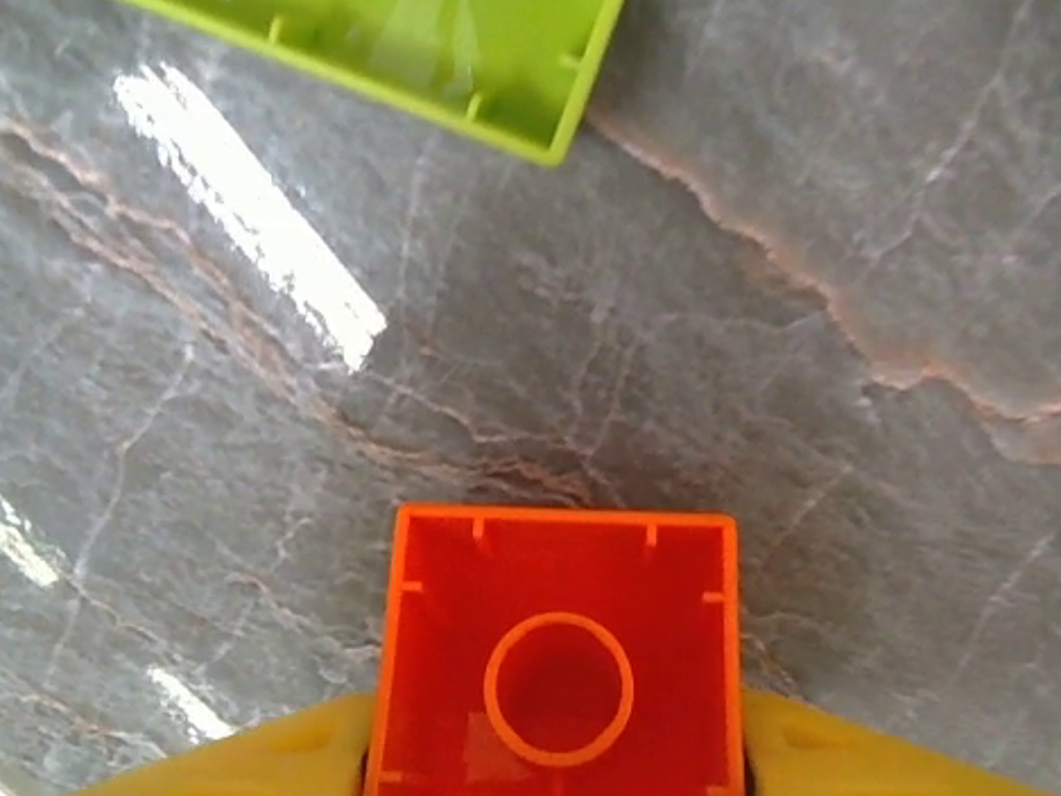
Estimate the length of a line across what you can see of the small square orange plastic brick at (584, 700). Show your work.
Physical span ≈ 3.2 cm
Edge pixels: (380, 691), (737, 708)
Span in pixels = √((737 − 380)² + (708 − 691)²) = 357 px
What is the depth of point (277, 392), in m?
0.092
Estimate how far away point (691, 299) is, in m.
0.085
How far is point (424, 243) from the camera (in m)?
0.085
